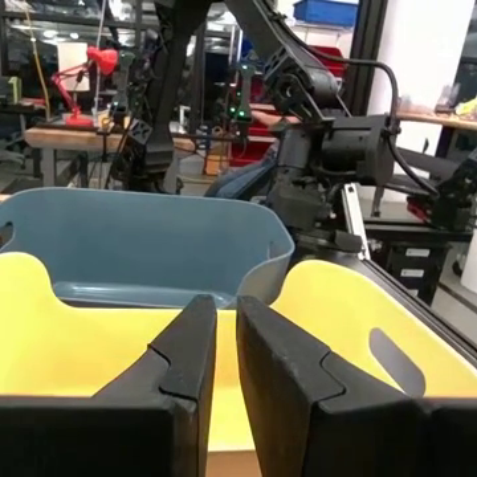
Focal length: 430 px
> Estimate how far the yellow bin near column 7, row 317 sits to the left or right of the gripper tips. (Unit: centimeters) Tell me briefly.
Looks like 14.6 cm to the left.
> Range to the yellow bin near column 7, row 317, in centimeters? Tell me briefly.
Close to 32.2 cm.
> how far up or down should you move the gripper, in its own frame, to line up on the yellow bin near column 7, row 317, in centimeters? Tell me briefly.
Just 10.8 cm down.
